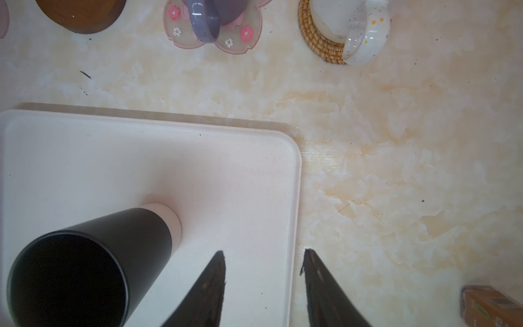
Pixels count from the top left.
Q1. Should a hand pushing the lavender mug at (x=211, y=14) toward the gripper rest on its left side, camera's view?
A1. yes

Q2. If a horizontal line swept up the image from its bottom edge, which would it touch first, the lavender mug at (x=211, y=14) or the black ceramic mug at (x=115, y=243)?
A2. the black ceramic mug

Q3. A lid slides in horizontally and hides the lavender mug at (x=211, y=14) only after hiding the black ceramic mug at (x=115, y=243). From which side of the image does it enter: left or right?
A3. left

